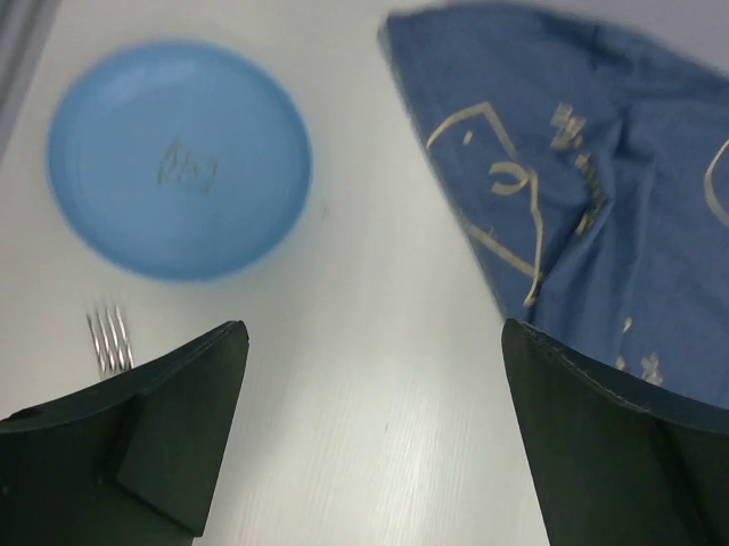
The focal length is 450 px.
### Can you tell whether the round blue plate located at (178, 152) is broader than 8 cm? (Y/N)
Y

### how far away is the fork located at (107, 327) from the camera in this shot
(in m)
0.342 m

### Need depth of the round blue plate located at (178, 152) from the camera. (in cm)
36.3 cm

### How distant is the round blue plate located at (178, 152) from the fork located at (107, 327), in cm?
15.0 cm

